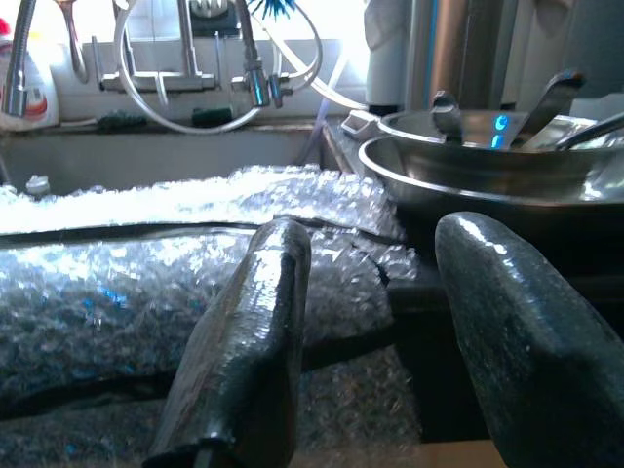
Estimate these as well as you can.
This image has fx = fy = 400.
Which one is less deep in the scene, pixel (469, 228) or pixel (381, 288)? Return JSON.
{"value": "pixel (469, 228)"}
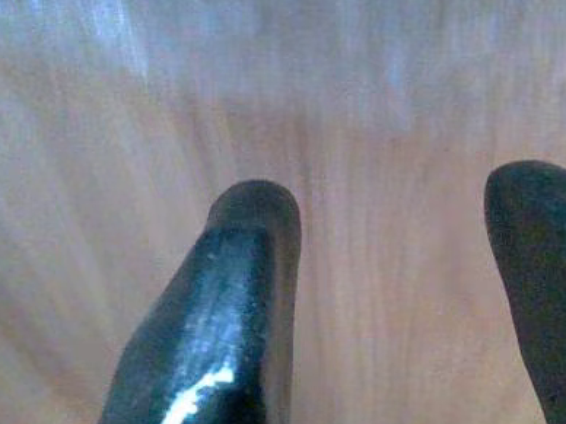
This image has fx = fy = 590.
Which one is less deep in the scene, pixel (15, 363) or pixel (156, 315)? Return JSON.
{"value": "pixel (156, 315)"}
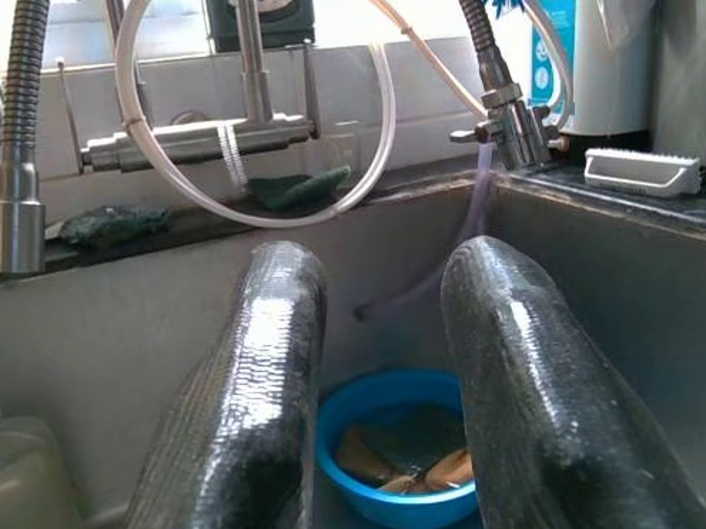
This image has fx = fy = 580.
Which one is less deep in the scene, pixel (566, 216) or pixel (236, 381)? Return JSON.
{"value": "pixel (236, 381)"}
